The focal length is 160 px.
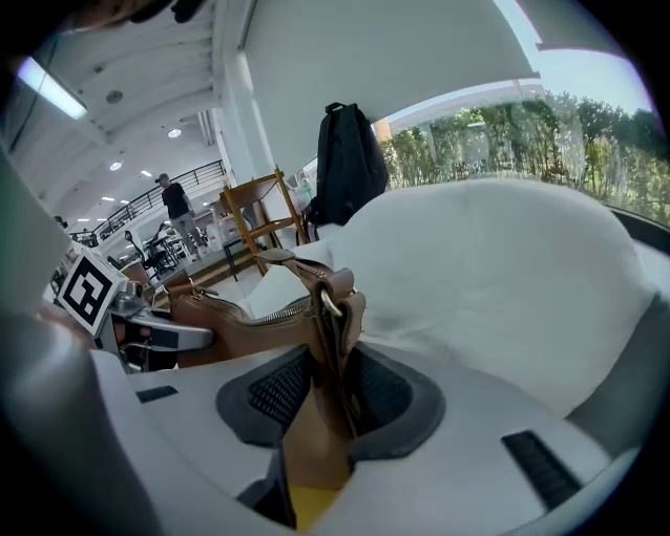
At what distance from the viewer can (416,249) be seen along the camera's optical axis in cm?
18.7

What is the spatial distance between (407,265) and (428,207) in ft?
0.271

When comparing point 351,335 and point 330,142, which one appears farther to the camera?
point 330,142

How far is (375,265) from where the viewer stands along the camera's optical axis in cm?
23.2

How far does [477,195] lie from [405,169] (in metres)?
0.682

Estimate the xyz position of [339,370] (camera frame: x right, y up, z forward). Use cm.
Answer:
(0.3, -6.9, 9.7)

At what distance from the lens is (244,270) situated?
179.1cm

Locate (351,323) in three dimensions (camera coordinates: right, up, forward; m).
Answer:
(0.010, -0.034, 0.093)

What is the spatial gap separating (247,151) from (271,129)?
34.1cm

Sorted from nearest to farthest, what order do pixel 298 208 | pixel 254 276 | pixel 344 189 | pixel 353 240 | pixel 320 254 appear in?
1. pixel 353 240
2. pixel 320 254
3. pixel 344 189
4. pixel 298 208
5. pixel 254 276

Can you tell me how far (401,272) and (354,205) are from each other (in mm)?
386

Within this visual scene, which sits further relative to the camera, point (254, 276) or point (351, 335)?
point (254, 276)

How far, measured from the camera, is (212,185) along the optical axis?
199.44 inches

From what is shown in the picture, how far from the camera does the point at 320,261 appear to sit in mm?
317

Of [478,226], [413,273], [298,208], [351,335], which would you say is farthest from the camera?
[298,208]

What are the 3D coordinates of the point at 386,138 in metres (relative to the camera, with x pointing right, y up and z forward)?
(0.221, 0.546, 0.538)

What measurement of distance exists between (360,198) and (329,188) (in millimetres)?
164

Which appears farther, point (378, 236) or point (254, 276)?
point (254, 276)

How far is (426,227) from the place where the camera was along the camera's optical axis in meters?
0.179

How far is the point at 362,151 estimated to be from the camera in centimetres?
45.0

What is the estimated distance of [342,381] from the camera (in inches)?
3.77

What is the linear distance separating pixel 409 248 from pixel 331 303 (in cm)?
14.8

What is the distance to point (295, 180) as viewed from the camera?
109.6 centimetres
